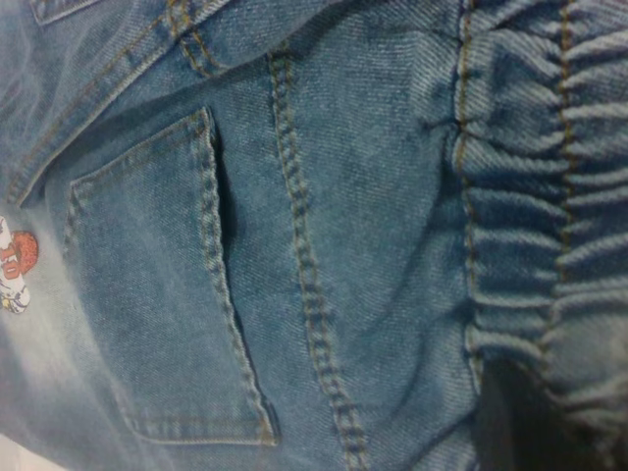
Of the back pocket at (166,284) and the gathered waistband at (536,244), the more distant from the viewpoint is the back pocket.
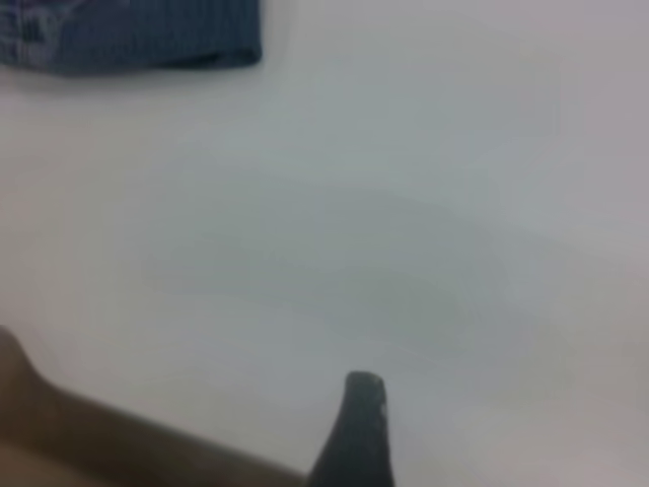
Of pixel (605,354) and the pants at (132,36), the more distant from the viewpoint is the pants at (132,36).
